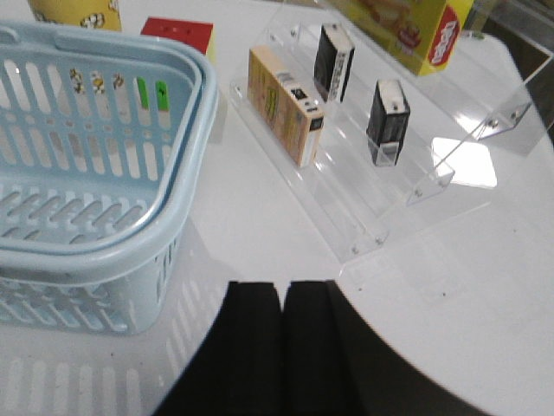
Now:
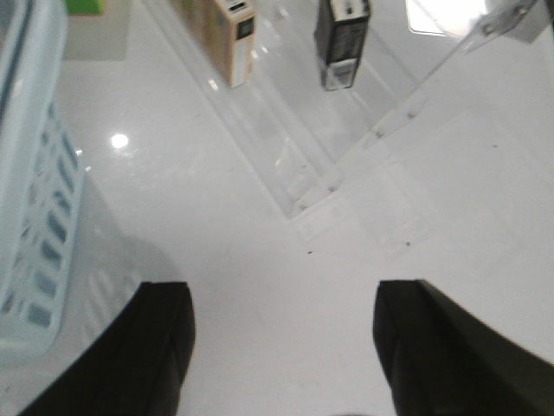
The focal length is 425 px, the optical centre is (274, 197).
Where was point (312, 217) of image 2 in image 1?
[362, 264]
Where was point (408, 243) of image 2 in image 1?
[444, 294]
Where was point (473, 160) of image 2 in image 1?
[496, 238]
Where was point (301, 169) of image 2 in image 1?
[353, 229]
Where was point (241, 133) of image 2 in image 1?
[306, 199]
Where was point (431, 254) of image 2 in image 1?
[464, 305]
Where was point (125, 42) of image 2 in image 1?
[223, 132]
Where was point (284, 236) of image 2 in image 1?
[338, 276]
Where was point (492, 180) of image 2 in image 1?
[514, 254]
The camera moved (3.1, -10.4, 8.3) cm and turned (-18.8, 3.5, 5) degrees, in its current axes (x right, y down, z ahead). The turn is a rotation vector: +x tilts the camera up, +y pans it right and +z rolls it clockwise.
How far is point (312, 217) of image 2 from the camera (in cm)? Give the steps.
Match in image 1: (362, 264)
Lens distortion: small
Corrected for the turn = (362, 264) rotated by (18.8, -3.5, -5) degrees = (335, 117)
Parallax in y = 117 - 217 = -100 px
Pixels from centre = 117 - 197 = -80 px
Depth = (focal length * move down - pixels from centre * move ahead) / parallax = (425 * (-10.4) - (-80) * 8.3) / (-100) = (-4420 - (-664)) / (-100) = -3756 / (-100) = 37.6 cm
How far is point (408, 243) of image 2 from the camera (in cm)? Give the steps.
Match in image 1: (444, 294)
Lens distortion: small
Corrected for the turn = (444, 294) rotated by (18.8, -3.5, -5) degrees = (414, 139)
Parallax in y = 139 - 243 = -104 px
Pixels from centre = 139 - 197 = -58 px
Depth = (focal length * move down - pixels from centre * move ahead) / parallax = (425 * (-10.4) - (-58) * 8.3) / (-104) = (-4420 - (-481.4)) / (-104) = -3938.6 / (-104) = 37.9 cm
